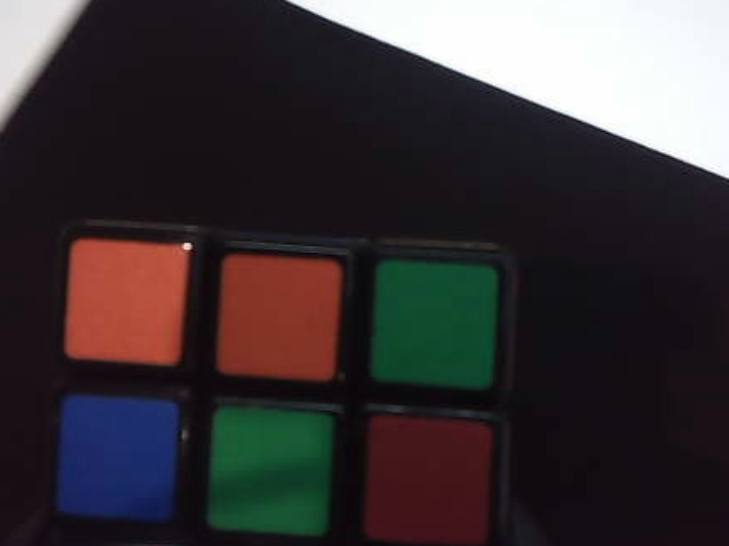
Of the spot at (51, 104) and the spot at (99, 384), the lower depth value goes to the spot at (99, 384).
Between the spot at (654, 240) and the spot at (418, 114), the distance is 9.3 centimeters.
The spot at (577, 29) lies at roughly 27.8 centimeters from the camera.
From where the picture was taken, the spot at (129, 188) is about 29.2 centimeters away.
